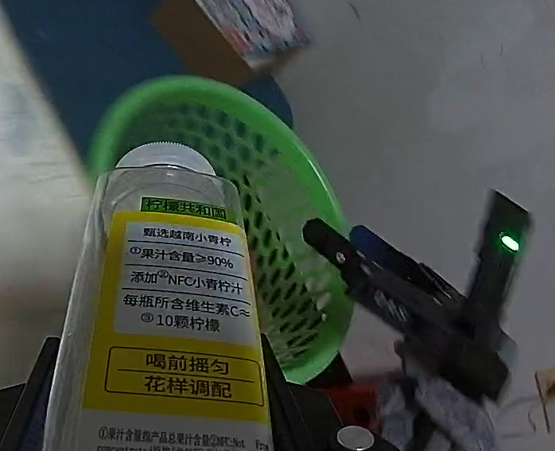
Input: Give me the range from the camera to the point at 103,28. A rough figure will do. Use a full sentence.
Output: The point at 103,28 has a depth from the camera of 74cm.
Input: closer to camera: the point at 541,124 or the bottle at 165,401? Use a full sentence.
Output: Measured from the camera, the closer of the point at 541,124 and the bottle at 165,401 is the bottle at 165,401.
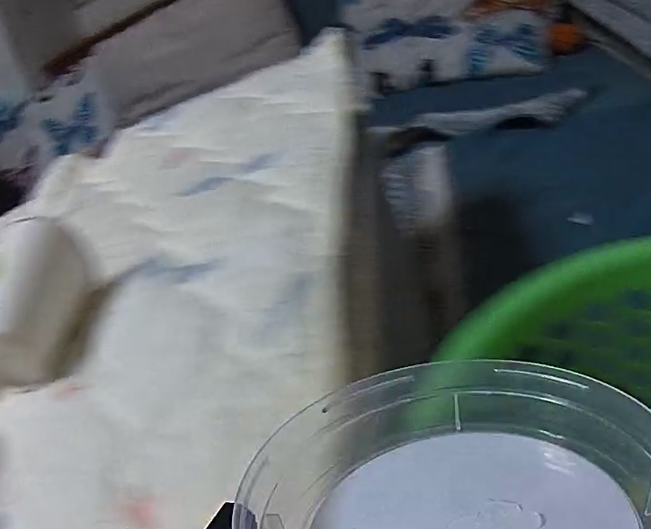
Input: Give me the range from the camera to the quilt at 189,282. A rough figure will do. Use a full sentence.
Output: The quilt at 189,282 has a depth from the camera of 31cm.
Input: closer to camera: the paper cup at 40,300 or the point at 39,34? Use a full sentence.
Output: Measured from the camera, the closer of the paper cup at 40,300 and the point at 39,34 is the paper cup at 40,300.
